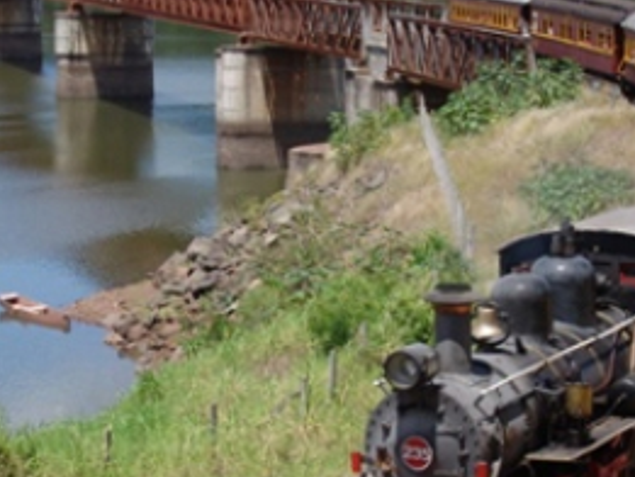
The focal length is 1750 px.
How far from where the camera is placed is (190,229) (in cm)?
4840

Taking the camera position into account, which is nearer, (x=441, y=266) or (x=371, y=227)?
(x=441, y=266)

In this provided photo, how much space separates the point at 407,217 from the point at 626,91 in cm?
1075

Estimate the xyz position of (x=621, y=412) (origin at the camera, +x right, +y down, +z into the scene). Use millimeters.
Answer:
(2694, 1540, 15539)

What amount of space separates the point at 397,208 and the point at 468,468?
22095 millimetres

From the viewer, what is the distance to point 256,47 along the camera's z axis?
203 feet

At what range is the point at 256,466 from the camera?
706 inches

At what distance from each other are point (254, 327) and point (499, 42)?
786 inches

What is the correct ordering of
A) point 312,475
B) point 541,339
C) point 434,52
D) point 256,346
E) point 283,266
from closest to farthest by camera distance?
1. point 541,339
2. point 312,475
3. point 256,346
4. point 283,266
5. point 434,52

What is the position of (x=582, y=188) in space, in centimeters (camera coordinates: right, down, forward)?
(462, -87, 3055)

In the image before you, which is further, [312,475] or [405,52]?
[405,52]

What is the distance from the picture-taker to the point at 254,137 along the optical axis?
60085 mm

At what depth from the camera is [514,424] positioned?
14.0 meters

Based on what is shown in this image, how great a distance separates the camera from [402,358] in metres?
13.6

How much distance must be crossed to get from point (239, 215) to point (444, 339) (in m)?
30.6

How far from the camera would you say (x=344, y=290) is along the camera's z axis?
24.9 meters

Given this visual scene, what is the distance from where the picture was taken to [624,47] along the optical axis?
138 ft

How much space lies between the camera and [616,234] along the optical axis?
16.2m

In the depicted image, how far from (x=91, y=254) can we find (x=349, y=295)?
2143cm

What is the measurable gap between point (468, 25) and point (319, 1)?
6104 millimetres

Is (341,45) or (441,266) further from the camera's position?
(341,45)

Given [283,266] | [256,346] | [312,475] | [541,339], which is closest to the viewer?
[541,339]

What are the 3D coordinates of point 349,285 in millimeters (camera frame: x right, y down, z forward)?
(454, 681, 25167)
